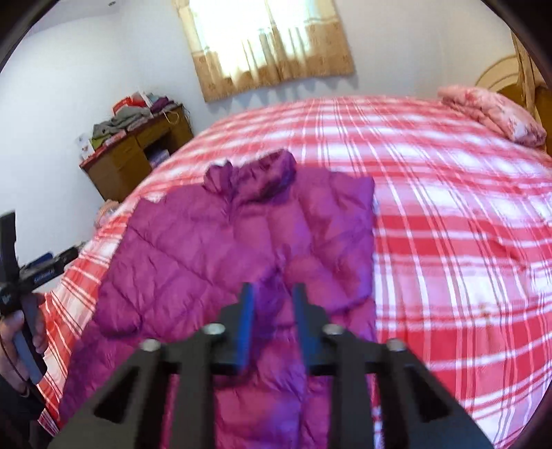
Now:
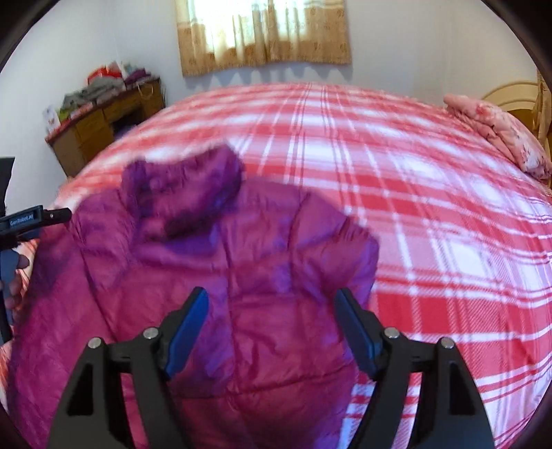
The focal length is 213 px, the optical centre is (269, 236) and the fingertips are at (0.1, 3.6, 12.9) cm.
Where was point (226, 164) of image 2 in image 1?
[287, 161]
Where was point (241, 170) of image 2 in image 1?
[296, 166]
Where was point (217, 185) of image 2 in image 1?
[280, 176]
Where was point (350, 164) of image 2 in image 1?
[360, 158]
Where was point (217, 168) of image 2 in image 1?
[281, 164]
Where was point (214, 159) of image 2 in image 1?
[277, 158]
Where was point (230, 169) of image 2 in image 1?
[289, 165]
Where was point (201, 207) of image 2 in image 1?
[269, 192]
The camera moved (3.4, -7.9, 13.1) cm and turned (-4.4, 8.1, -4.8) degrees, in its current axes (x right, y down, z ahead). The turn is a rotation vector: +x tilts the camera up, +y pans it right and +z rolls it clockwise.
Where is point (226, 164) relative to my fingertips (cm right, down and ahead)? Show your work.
Same point in image 1: (287, 161)
Lens distortion: too large to triangulate
Estimated depth ≈ 18.1 cm
Right of the camera ≈ -3.9 cm
Down from the camera ≈ -6.5 cm
From the fingertips = (right, down, depth) - fingertips = (-3.9, -6.5, 18.1) - (0.1, 3.6, 12.9) = (-4.0, -10.1, 5.2) cm
Between the fingers? no
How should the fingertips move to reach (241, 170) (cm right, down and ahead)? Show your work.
Same point in image 1: (296, 166)
Lens distortion: too large to triangulate
Estimated depth ≈ 20.1 cm
Right of the camera ≈ -2.8 cm
Down from the camera ≈ -6.5 cm
From the fingertips = (right, down, depth) - fingertips = (-2.8, -6.5, 20.1) - (0.1, 3.6, 12.9) = (-2.9, -10.1, 7.2) cm
Between the fingers? no
